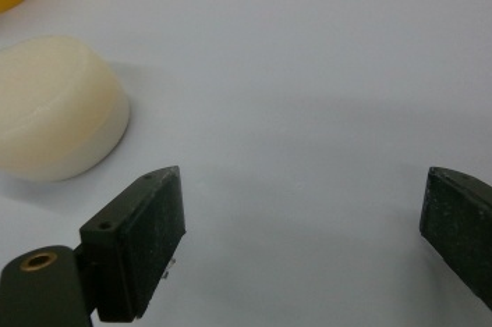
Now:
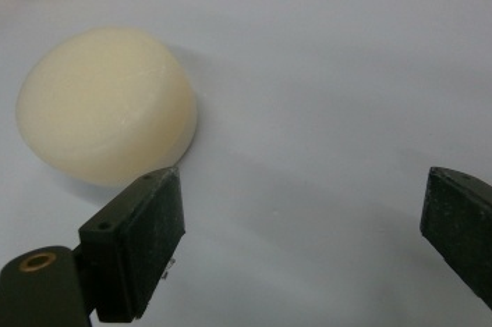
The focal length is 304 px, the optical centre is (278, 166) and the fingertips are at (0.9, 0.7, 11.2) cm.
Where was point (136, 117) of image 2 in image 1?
[54, 103]
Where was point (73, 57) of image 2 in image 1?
[4, 61]
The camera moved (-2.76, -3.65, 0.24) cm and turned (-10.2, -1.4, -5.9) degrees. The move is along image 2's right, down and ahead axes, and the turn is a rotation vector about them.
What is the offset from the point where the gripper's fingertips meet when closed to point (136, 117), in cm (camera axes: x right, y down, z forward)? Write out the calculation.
Same point in image 1: (54, 103)
Lens distortion: small
Without the rotation = (54, 103) rotated by (10.2, 1.4, 5.9) degrees = (63, 22)
Disparity in y = 22 - 117 = -95 px
Pixels from centre = 22 - 166 = -144 px
Depth = (focal length * move down - pixels from centre * move ahead) / disparity = (304 * (-3.65) - (-144) * 0.24) / (-95) = (-1109.6 - (-34.56)) / (-95) = -1075.04 / (-95) = 11.3 cm
Right of the camera = (x - centre x) * depth / focal length = (136 - 278) * 11.3 / 304 = -5.3 cm
Down from the camera = (y - centre y) * depth / focal length = (117 - 166) * 11.3 / 304 = -1.8 cm
From the fingertips = (right, down, depth) - fingertips = (-5.3, -1.8, 11.3) - (0.9, 0.7, 11.2) = (-6.2, -2.5, 0.1) cm
Would the fingertips close on that exact spot? no
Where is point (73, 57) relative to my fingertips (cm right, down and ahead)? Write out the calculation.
Same point in image 1: (4, 61)
Lens distortion: small
Without the rotation = (4, 61) rotated by (10.2, 1.4, 5.9) degrees = (9, -31)
Disparity in y = -31 - 57 = -88 px
Pixels from centre = -31 - 166 = -197 px
Depth = (focal length * move down - pixels from centre * move ahead) / disparity = (304 * (-3.65) - (-197) * 0.24) / (-88) = (-1109.6 - (-47.28)) / (-88) = -1062.32 / (-88) = 12.1 cm
Right of the camera = (x - centre x) * depth / focal length = (73 - 278) * 12.1 / 304 = -8.2 cm
Down from the camera = (y - centre y) * depth / focal length = (57 - 166) * 12.1 / 304 = -4.3 cm
From the fingertips = (right, down, depth) - fingertips = (-8.2, -4.3, 12.1) - (0.9, 0.7, 11.2) = (-9.1, -5.0, 0.9) cm
Would the fingertips close on that exact spot? no
